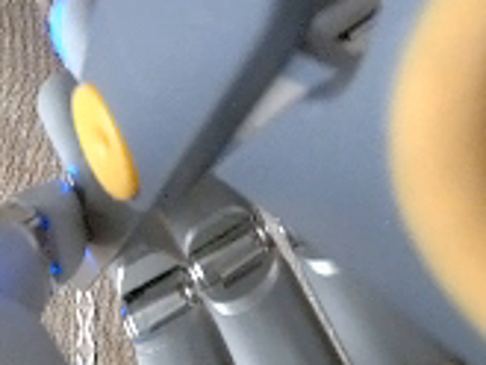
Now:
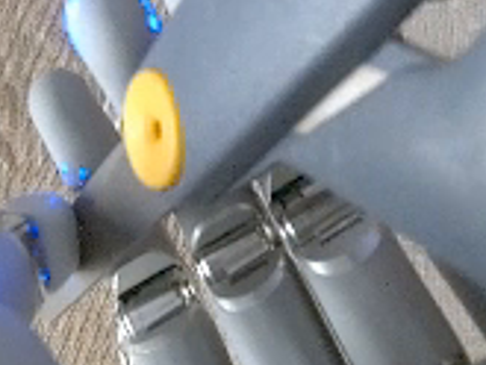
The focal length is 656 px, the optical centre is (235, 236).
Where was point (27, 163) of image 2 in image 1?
out of view
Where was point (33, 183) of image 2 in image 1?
out of view
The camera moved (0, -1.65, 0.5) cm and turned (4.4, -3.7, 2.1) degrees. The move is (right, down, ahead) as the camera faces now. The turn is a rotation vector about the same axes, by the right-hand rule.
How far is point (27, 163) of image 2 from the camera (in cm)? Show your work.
Same point in image 1: out of view, so can't triangulate
Estimated depth ≈ 46.1 cm
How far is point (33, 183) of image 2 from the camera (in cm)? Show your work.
Same point in image 1: out of view, so can't triangulate
Estimated depth ≈ 45.9 cm
